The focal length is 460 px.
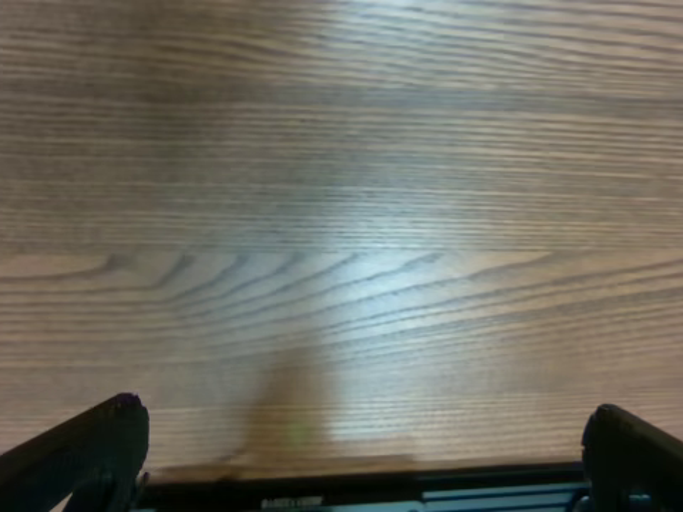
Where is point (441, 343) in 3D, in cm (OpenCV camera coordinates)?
(6.6, 5.8, 30.2)

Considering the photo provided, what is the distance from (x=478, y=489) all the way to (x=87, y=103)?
0.378 metres

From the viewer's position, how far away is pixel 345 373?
1.021ft

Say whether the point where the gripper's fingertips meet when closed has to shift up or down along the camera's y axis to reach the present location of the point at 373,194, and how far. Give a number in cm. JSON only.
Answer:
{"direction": "up", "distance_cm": 6.7}

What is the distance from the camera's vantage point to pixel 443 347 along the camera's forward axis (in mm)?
304

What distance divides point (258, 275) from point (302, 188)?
0.060 metres

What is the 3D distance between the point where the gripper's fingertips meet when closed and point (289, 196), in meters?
0.166

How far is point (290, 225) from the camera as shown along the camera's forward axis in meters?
0.253

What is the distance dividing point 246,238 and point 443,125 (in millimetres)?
119

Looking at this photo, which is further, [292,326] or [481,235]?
[292,326]

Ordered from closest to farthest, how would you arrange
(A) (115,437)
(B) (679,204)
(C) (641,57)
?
(A) (115,437) → (C) (641,57) → (B) (679,204)

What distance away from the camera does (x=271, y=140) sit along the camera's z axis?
0.228 metres

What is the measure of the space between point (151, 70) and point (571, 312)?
0.276 meters

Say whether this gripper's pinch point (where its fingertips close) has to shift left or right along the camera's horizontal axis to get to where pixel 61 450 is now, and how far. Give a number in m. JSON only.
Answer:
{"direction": "left", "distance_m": 0.047}

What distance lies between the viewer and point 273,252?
26.1 centimetres

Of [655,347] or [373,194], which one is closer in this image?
[373,194]

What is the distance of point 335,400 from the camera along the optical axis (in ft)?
1.062

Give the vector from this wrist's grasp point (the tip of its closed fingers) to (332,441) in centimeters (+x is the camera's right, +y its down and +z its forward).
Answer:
(-1.1, 10.6, 25.2)

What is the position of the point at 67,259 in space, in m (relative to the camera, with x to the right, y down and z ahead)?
(-0.148, 0.002, 0.258)

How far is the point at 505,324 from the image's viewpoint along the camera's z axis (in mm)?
297

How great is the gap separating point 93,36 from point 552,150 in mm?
223

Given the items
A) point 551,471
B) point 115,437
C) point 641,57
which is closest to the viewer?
point 115,437

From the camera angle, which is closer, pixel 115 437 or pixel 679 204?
pixel 115 437

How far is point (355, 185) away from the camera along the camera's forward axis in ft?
0.795

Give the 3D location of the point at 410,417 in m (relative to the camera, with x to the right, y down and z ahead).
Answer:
(0.051, 0.119, 0.338)

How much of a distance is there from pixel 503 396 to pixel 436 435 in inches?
2.40

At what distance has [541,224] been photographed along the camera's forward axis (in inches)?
10.17
